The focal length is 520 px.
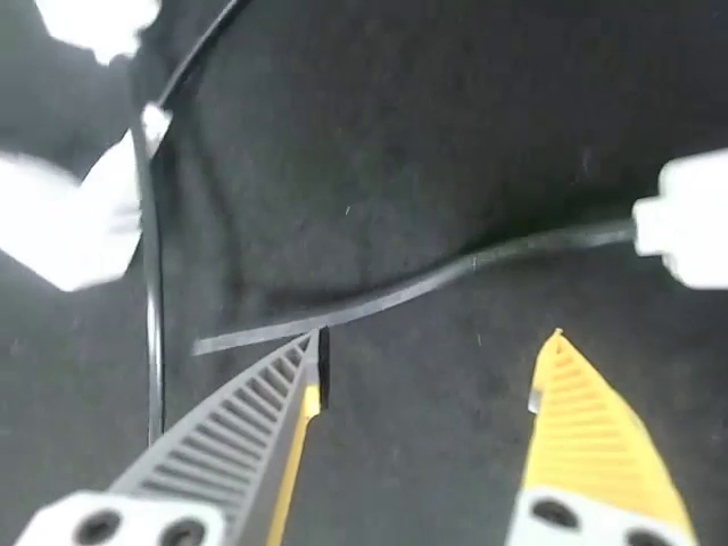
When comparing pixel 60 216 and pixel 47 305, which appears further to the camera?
pixel 47 305

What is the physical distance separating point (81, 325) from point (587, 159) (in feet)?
0.606

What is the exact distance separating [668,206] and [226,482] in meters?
0.111

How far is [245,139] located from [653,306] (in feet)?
0.417

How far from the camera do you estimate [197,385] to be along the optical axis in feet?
0.625

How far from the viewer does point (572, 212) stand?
0.457 ft

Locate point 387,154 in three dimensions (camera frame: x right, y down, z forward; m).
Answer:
(0.010, -0.033, 0.151)

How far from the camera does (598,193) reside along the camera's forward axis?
136 millimetres

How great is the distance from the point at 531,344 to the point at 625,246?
0.121 ft

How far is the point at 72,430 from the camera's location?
0.215 meters

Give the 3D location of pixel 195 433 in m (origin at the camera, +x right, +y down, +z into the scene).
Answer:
(-0.028, 0.030, 0.092)

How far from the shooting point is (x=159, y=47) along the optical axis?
6.47 inches

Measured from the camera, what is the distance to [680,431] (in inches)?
5.68

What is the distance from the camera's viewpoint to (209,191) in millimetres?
171

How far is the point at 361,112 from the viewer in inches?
5.91

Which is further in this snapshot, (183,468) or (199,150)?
(199,150)
